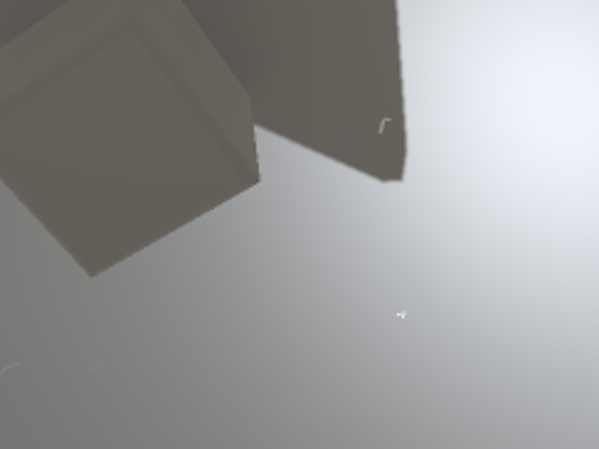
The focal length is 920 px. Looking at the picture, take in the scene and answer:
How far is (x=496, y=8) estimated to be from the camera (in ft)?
0.480

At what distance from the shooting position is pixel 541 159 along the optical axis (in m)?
0.162

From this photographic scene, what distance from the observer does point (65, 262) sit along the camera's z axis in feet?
0.539

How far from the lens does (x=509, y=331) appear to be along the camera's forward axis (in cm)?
18.3

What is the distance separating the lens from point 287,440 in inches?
7.64

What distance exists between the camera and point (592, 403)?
0.195 m

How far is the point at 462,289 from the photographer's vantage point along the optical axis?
6.93 inches

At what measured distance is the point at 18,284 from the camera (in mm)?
166
